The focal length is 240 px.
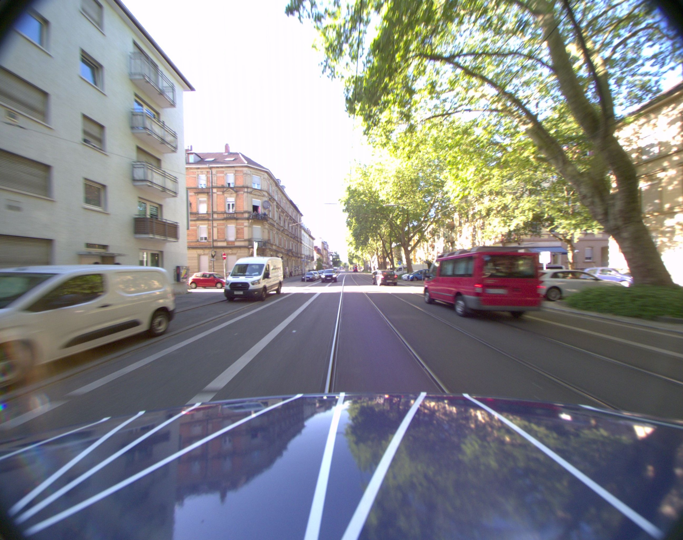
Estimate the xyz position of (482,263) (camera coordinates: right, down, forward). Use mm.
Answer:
(3757, -251, 6442)

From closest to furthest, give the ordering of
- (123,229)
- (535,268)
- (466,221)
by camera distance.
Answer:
(535,268) → (123,229) → (466,221)

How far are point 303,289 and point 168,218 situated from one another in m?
10.4

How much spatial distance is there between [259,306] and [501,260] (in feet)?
33.3

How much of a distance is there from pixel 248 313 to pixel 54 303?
6.03 meters

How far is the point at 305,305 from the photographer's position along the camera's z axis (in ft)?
37.1

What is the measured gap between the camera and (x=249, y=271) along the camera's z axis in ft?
47.1

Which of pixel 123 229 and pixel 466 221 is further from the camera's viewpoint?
pixel 466 221

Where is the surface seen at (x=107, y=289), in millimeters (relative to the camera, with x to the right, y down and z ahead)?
(-4753, 347, 4852)

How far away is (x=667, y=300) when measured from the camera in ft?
22.3

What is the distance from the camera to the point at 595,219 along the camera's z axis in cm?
887

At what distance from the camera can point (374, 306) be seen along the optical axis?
10.7m

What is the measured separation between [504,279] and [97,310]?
29.1 ft

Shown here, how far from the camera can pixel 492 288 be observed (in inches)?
234

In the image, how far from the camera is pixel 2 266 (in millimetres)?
7759

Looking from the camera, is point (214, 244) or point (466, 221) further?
point (466, 221)

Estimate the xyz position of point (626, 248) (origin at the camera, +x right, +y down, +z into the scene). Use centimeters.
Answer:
(964, -83, 815)

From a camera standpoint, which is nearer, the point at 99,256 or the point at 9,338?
the point at 9,338

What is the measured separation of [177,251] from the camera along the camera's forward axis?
15495 mm

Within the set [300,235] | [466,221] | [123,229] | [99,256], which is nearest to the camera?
[99,256]

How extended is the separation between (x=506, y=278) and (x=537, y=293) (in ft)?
2.82

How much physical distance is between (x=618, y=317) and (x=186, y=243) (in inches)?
850

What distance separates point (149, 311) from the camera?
5805 millimetres
